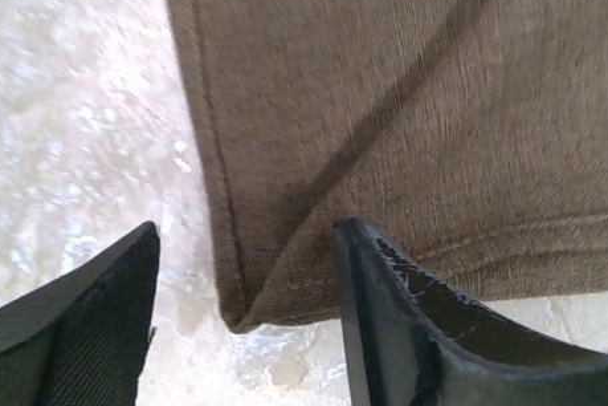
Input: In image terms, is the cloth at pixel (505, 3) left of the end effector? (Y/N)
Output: N
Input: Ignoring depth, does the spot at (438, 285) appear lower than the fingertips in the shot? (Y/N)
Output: Y
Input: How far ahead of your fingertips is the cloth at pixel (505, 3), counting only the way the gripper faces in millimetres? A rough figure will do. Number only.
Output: 51
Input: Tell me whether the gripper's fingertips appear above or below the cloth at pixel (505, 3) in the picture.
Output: below
